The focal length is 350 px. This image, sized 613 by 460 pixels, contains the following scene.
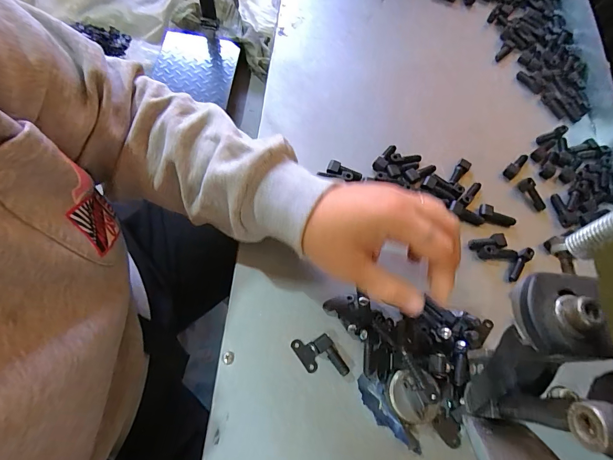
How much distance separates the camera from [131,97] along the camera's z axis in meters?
0.28

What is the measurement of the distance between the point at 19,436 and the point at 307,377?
0.18 meters

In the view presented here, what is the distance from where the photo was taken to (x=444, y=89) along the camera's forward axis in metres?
0.43

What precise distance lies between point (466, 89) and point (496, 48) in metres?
0.09

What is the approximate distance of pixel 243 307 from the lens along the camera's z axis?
0.997 feet

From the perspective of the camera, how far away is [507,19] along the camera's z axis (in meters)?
0.48

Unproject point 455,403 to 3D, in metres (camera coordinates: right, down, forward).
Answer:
(0.117, 0.135, 0.274)

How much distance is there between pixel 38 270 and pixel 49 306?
3.3cm

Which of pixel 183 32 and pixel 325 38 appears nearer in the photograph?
pixel 325 38

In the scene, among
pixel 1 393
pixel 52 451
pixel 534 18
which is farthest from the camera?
pixel 534 18

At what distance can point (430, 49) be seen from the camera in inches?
18.02

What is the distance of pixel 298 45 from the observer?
43.4cm

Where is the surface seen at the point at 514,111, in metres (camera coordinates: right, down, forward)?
(0.246, -0.140, 0.414)

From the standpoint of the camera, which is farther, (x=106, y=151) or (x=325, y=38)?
(x=325, y=38)

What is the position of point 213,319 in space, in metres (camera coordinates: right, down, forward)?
(-0.163, 0.158, 0.616)

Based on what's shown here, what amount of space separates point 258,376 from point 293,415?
4.0 cm

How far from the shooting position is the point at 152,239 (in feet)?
1.57

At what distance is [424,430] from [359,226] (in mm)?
175

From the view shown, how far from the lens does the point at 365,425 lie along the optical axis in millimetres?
271

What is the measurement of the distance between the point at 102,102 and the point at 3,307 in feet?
0.50

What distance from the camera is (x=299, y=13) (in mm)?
454

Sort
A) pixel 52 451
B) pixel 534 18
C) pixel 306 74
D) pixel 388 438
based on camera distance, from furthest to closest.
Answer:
1. pixel 534 18
2. pixel 306 74
3. pixel 388 438
4. pixel 52 451
